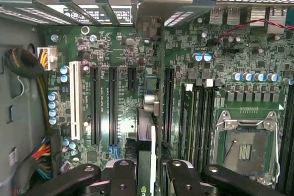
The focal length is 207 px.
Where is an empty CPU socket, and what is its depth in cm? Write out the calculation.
Location: (245, 146)
Edge pixels: (214, 141), (276, 144)
Apparent size = √((276 − 214)² + (144 − 141)²) = 62 px
Physical size ≈ 7.5 cm
Depth = focal length × physical size / apparent size = 207 × 7.5 / 62 = 25.0 cm
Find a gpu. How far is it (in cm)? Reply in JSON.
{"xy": [147, 133], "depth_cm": 13.5}
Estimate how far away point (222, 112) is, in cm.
23.8
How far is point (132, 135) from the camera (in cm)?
24.0
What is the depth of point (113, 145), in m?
0.237
